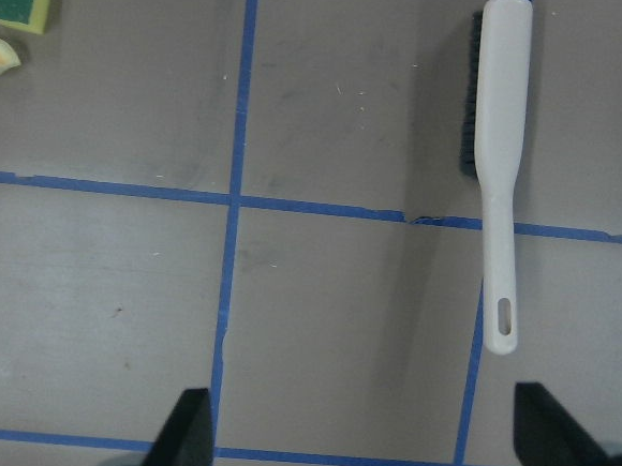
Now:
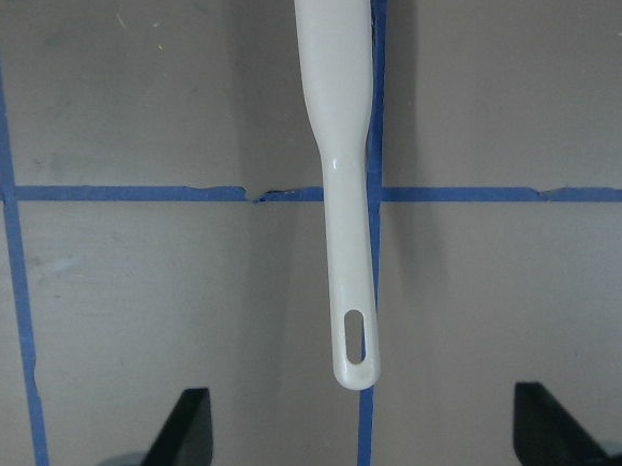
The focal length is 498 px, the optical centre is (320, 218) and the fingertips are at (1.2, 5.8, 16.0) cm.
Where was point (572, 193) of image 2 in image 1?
out of view
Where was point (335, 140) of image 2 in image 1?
[495, 183]
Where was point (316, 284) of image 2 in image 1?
[445, 287]
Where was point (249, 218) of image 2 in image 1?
[405, 234]
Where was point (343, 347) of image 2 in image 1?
[496, 323]
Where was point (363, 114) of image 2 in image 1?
[513, 167]
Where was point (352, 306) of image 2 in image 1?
[504, 295]
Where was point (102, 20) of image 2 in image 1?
[325, 86]
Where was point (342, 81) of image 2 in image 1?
[504, 145]
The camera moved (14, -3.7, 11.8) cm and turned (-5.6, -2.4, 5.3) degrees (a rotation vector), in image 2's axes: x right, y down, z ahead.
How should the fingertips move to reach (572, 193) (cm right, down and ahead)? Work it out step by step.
Same point in image 1: out of view, so can't triangulate
Depth ≈ 32.6 cm
Right of the camera = (x - centre x) · depth / focal length = (572 - 320) · 32.6 / 498 = 16.5 cm
Down from the camera = (y - centre y) · depth / focal length = (193 - 218) · 32.6 / 498 = -1.6 cm
From the fingertips = (right, down, depth) - fingertips = (16.5, -1.6, 32.6) - (1.2, 5.8, 16.0) = (15.3, -7.4, 16.6) cm
Is that point where the fingertips would close? no
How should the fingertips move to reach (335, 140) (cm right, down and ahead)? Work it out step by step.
Same point in image 1: (495, 183)
Lens distortion: small
Without the rotation = (495, 183) rotated by (5.6, 2.4, -5.3) degrees = (515, 115)
Shift in x = 515 - 335 = 180 px
Pixels from centre = 515 - 320 = 195 px
Depth = (focal length · move right - pixels from centre · move ahead) / shift = (498 · 14 - 195 · 11.8) / 180 = (6972 - 2301) / 180 = 4671 / 180 = 25.9 cm
Right of the camera = (x - centre x) · depth / focal length = (335 - 320) · 25.9 / 498 = 0.8 cm
Down from the camera = (y - centre y) · depth / focal length = (140 - 218) · 25.9 / 498 = -4.1 cm
From the fingertips = (right, down, depth) - fingertips = (0.8, -4.1, 25.9) - (1.2, 5.8, 16.0) = (-0.4, -9.9, 9.9) cm
Is that point where the fingertips would close? no
